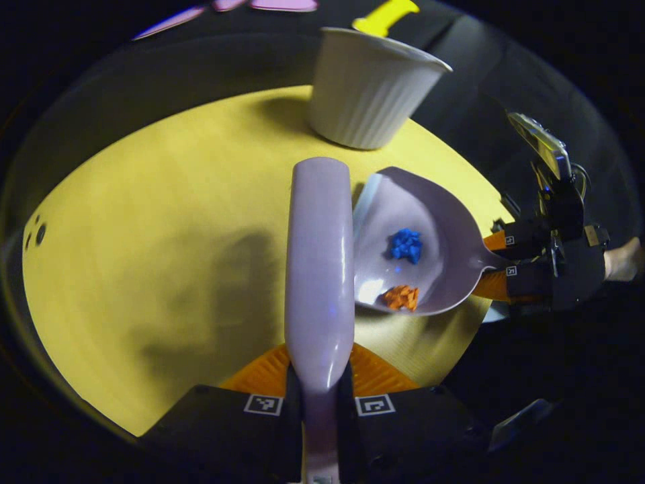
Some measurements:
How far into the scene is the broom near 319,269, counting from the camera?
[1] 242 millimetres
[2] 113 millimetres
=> 2
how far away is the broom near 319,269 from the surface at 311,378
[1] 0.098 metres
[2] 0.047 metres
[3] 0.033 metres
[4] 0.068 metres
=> 4
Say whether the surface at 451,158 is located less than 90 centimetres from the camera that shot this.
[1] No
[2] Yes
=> 2
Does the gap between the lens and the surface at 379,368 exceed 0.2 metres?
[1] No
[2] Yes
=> 1
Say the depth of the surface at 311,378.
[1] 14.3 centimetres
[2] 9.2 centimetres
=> 2
